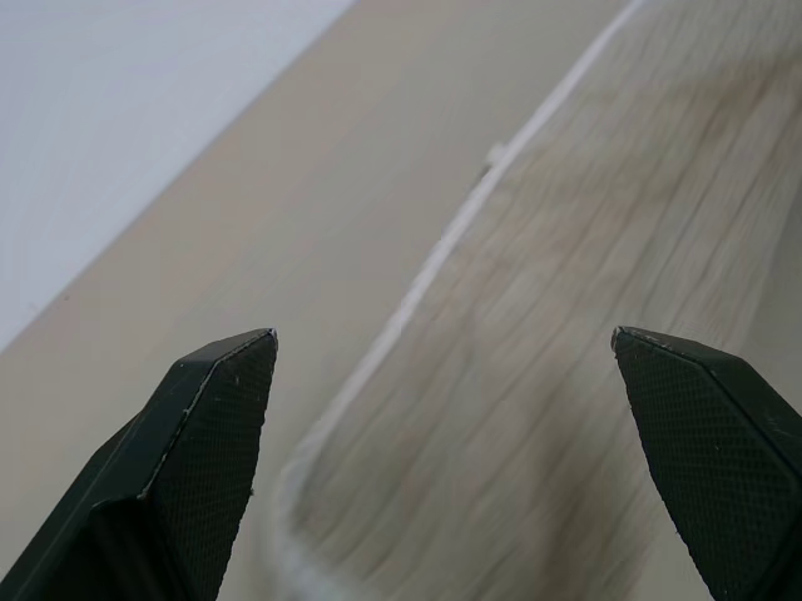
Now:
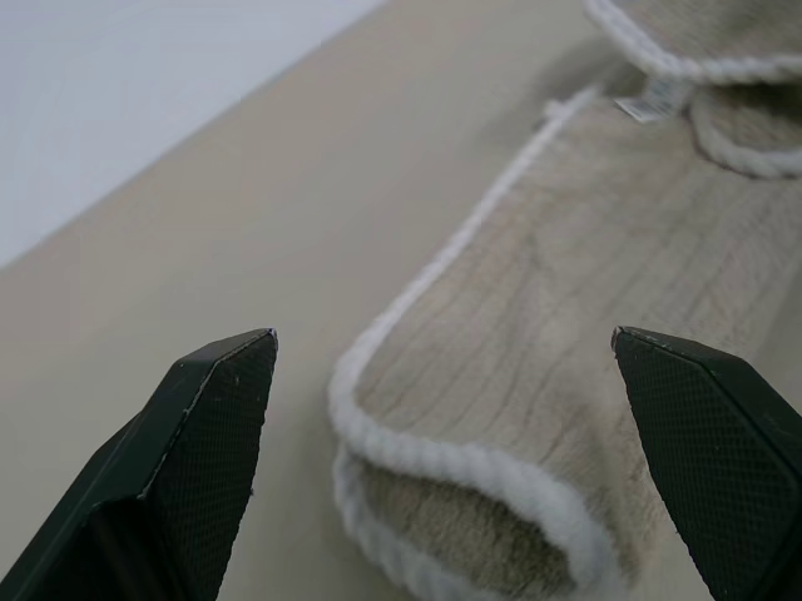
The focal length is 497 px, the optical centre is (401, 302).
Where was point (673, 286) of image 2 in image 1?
[672, 282]
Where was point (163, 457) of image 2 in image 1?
on the gripper
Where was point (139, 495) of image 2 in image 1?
on the gripper
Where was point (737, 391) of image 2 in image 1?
on the gripper
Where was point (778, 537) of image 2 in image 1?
on the gripper
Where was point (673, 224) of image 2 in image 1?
[663, 215]
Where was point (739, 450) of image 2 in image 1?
on the gripper
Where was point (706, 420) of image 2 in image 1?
on the gripper
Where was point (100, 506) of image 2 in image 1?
on the gripper
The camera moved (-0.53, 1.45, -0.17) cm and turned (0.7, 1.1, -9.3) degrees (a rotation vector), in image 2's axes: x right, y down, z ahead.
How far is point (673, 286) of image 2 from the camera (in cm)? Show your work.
Same point in image 1: (672, 282)
Lens distortion: small
Corrected for the turn = (672, 282) rotated by (-0.7, -1.1, 9.3) degrees = (659, 331)
Shift in y = 331 - 286 = 45 px
Pixels from centre = 331 - 302 = 29 px
Depth = (focal length · move down - pixels from centre · move ahead) / shift = (497 · 1.45 - 29 · (-0.17)) / 45 = (720.65 - (-4.93)) / 45 = 725.58 / 45 = 16.1 cm
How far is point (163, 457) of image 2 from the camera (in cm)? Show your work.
Same point in image 1: it moves with the camera, so can't triangulate
Estimated depth ≈ 5.9 cm
